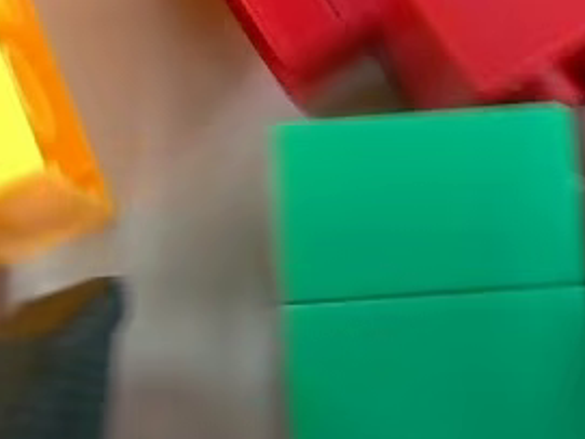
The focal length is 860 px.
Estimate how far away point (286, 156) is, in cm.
8.8
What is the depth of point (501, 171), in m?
0.087
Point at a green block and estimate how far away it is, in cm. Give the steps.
Pixel: (393, 206)
Edge pixels: (274, 213), (584, 193)
Size in the image = sqrt((584 - 274)**2 + (213 - 193)**2) = 311 px
Real size ~ 3.2 cm
Distance from the camera = focal length * real size / size in the image = 860 * 3.2 / 311 = 8.8 cm
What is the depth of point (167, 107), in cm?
11.5
